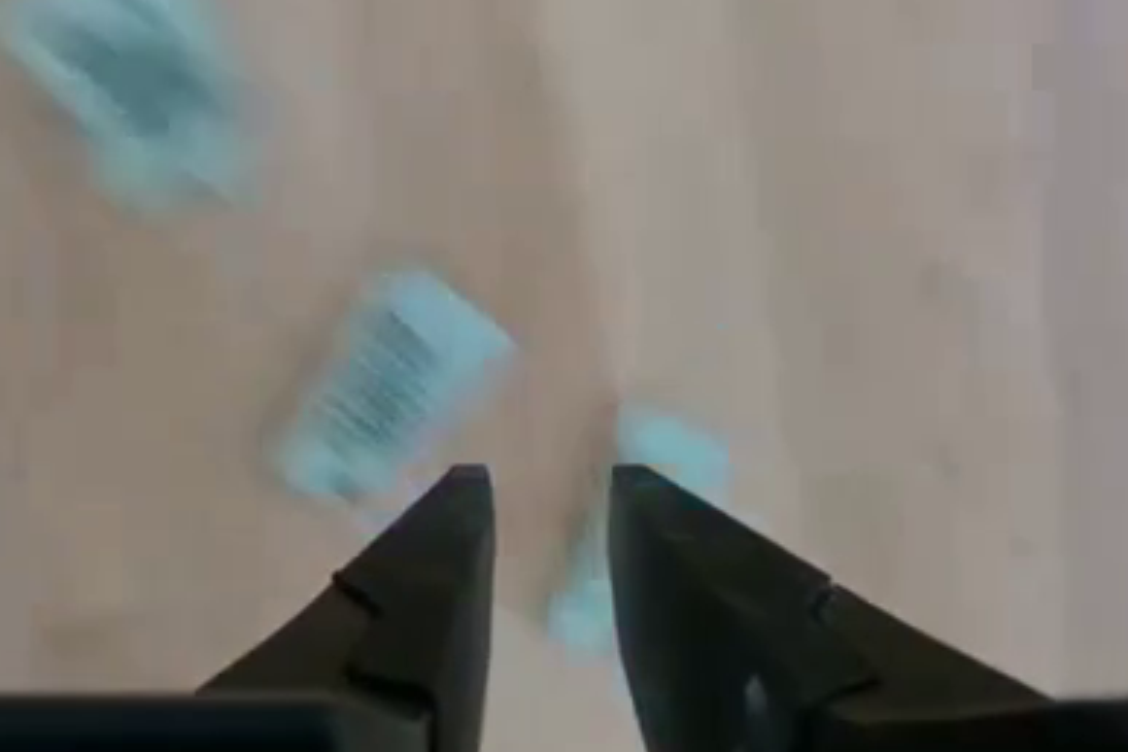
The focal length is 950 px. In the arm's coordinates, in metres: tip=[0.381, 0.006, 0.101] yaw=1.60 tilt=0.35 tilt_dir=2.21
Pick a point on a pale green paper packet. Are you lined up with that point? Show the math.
Pale green paper packet: at (109, 30)
Spot straight below the gripper: (361, 352)
Error right in the picture ≈ -0.050 m
Error up in the picture ≈ 0.066 m
Picture right, in the arm's axes = (cos(yaw), sin(yaw)) = (cos(1.60), sin(1.60)) = (-0.029, 1.000)
Picture up, in the arm's axes = (-sin(yaw), cos(yaw)) = (-1.000, -0.029)
Move = error right × picture right + error up × picture up = -0.050 × (-0.029, 1.000) + 0.066 × (-1.000, -0.029) = (-0.065, -0.052) m
New position = tip + move = (0.381, 0.006) + (-0.065, -0.052) = (0.316, -0.046) m
Distance to move = √((-0.065)² + (-0.052)²) = 0.083 m
Lined up (within 0.02 m)? 0.083 ≥ 0.02, so no
